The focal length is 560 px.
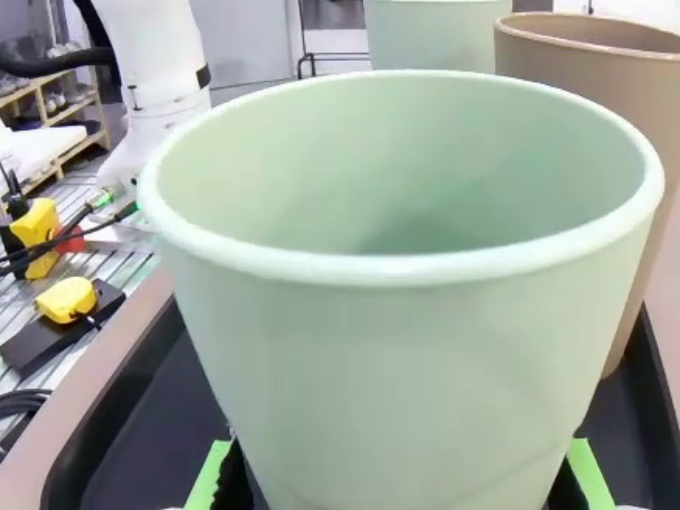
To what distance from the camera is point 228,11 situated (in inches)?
152.90

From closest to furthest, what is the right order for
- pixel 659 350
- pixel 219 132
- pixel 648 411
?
1. pixel 219 132
2. pixel 648 411
3. pixel 659 350

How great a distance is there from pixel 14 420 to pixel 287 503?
1.546ft

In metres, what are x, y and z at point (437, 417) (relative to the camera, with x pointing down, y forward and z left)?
(0.020, 0.067, -0.012)

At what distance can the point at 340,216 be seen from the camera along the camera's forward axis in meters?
0.137

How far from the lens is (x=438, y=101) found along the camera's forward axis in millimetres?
123

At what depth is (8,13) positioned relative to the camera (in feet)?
8.614

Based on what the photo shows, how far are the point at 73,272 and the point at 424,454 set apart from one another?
0.687 m

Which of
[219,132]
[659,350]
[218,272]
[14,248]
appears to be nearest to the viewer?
[218,272]

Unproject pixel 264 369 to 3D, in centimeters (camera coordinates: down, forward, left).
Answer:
(1.4, 7.0, 1.0)

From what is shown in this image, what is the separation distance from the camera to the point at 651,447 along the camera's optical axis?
20.4 centimetres

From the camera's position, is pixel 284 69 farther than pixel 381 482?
Yes

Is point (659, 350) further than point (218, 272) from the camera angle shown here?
Yes

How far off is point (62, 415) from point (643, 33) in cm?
33.3

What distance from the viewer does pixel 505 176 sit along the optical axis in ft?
0.398

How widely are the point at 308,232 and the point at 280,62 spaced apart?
166.62 inches

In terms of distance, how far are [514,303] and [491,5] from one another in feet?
0.838

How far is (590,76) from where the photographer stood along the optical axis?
162 millimetres

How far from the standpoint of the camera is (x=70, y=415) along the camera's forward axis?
25.9 centimetres

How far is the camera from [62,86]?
2.969 m

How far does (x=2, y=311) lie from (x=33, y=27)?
9.916 ft

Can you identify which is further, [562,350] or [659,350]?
[659,350]

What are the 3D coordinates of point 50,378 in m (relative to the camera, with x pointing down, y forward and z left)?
(0.117, 0.500, 0.290)
